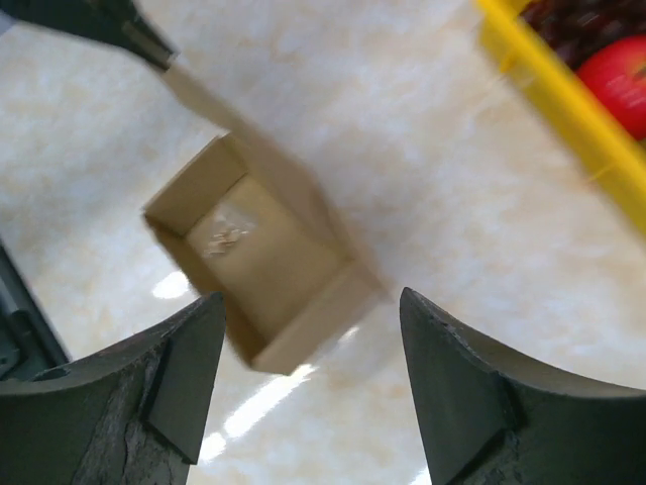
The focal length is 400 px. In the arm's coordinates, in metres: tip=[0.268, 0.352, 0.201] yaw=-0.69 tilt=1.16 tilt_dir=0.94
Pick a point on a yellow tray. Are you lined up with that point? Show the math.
Yellow tray: pixel (613, 159)
Going straight down, the gripper lands at: (343, 332)
Gap right in the image ≈ 0.200 m
Gap up in the image ≈ 0.117 m
Image right, in the arm's axes = (cos(yaw), sin(yaw)) = (cos(-0.69), sin(-0.69)) = (0.771, -0.637)
Image up, in the arm's axes = (-sin(yaw), cos(yaw)) = (0.637, 0.771)
Move = gap right · image right + gap up · image up = 0.200 · (0.771, -0.637) + 0.117 · (0.637, 0.771) = (0.229, -0.037) m
New position = tip + move = (0.268, 0.352) + (0.229, -0.037) = (0.497, 0.315) m
Length of the move = √(0.229² + (-0.037)²) = 0.232 m
Lined up (within 0.02 m)? 0.232 ≥ 0.02, so no
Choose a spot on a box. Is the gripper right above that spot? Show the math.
Box: pixel (243, 219)
Going straight down, the gripper lands at: (343, 332)
Gap right in the image ≈ -0.088 m
Gap up in the image ≈ 0.099 m
Image right, in the arm's axes = (cos(yaw), sin(yaw)) = (cos(-0.69), sin(-0.69)) = (0.771, -0.637)
Image up, in the arm's axes = (-sin(yaw), cos(yaw)) = (0.637, 0.771)
Move = gap right · image right + gap up · image up = -0.088 · (0.771, -0.637) + 0.099 · (0.637, 0.771) = (-0.005, 0.132) m
New position = tip + move = (0.268, 0.352) + (-0.005, 0.132) = (0.263, 0.484) m
Length of the move = √((-0.005)² + 0.132²) = 0.132 m
Lined up (within 0.02 m)? 0.132 ≥ 0.02, so no
